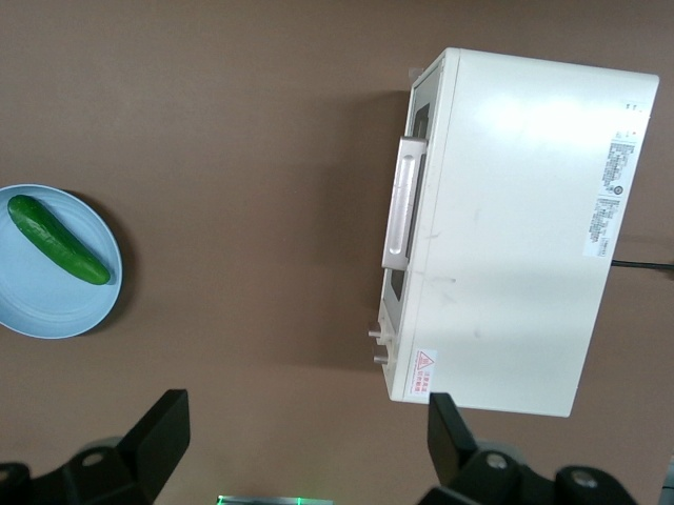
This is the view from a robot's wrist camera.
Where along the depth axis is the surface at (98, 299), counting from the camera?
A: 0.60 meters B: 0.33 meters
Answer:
A
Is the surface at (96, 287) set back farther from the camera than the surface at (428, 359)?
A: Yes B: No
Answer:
A
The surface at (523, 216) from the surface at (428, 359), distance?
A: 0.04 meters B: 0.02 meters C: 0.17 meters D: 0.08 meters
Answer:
C
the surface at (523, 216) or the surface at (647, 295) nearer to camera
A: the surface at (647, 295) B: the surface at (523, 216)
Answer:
B
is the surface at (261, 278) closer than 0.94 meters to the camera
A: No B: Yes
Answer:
B
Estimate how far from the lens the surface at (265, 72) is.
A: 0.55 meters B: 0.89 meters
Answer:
A
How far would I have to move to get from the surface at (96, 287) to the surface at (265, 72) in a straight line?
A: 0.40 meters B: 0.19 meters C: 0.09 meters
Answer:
A
